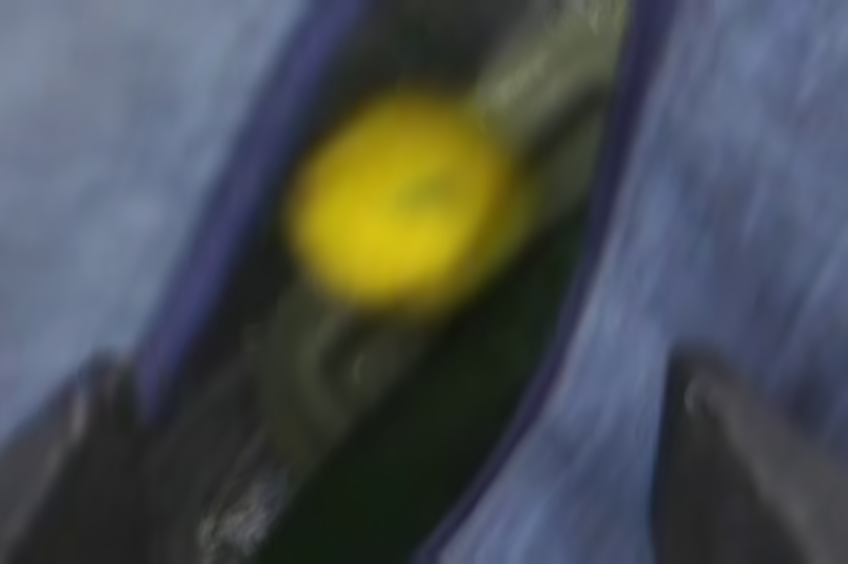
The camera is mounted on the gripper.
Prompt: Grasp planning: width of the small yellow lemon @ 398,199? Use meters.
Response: I'd estimate 0.029 m.

